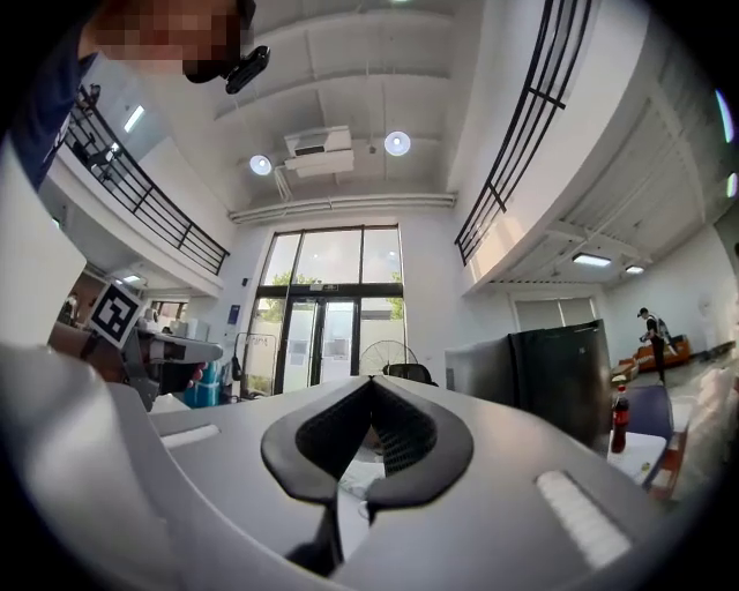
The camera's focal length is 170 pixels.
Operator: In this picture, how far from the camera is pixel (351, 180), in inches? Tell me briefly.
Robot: The z-distance from the camera to pixel (351, 180) is 175.3 in.
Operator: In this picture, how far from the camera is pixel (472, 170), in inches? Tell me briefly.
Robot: The z-distance from the camera to pixel (472, 170) is 105.8 in.
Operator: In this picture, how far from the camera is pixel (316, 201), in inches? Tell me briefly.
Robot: The z-distance from the camera to pixel (316, 201) is 153.6 in.
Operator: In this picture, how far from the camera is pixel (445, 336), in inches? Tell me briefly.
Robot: The z-distance from the camera to pixel (445, 336) is 117.9 in.
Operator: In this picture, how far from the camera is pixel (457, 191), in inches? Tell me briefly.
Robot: The z-distance from the camera to pixel (457, 191) is 138.4 in.
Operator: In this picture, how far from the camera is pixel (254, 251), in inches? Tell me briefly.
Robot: The z-distance from the camera to pixel (254, 251) is 157.8 in.
